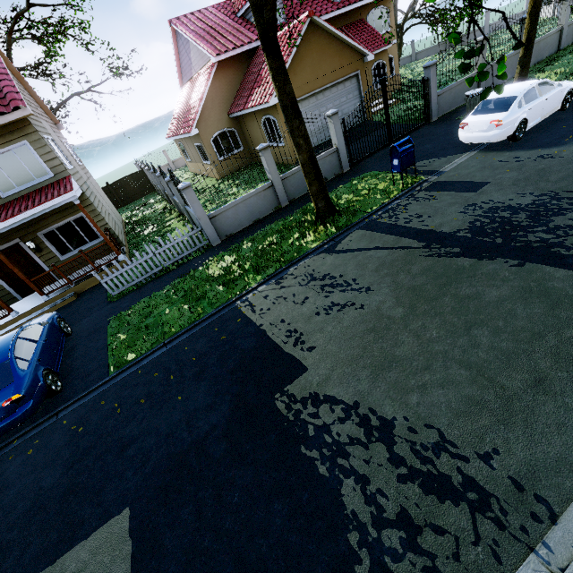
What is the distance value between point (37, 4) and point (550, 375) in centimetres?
2857

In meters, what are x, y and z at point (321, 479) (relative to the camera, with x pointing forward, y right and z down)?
(3.85, 0.47, 2.59)

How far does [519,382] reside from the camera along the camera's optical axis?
3.95 meters

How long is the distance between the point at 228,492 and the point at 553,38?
2693 cm

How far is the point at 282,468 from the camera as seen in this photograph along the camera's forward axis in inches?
162

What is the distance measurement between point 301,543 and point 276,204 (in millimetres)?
10835

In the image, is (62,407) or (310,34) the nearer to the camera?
(62,407)

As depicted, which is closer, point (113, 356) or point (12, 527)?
point (12, 527)

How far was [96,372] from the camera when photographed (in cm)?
748

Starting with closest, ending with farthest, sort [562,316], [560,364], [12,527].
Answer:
[560,364] < [562,316] < [12,527]

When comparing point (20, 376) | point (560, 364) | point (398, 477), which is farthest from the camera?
point (20, 376)

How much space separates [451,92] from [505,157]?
7.86 metres

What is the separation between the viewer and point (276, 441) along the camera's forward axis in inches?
175

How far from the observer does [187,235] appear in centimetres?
1087

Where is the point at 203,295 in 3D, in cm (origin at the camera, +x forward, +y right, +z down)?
(868, -251, 28)

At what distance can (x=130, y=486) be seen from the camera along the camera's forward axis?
4688 millimetres

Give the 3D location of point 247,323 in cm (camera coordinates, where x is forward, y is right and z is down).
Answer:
(699, -95, 91)

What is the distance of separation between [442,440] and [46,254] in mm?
15690

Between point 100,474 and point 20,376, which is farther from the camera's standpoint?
point 20,376

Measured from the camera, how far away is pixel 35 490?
527 cm

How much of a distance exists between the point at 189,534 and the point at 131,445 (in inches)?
86.3

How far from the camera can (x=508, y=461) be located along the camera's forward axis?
3352 millimetres

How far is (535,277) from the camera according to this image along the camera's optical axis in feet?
17.1
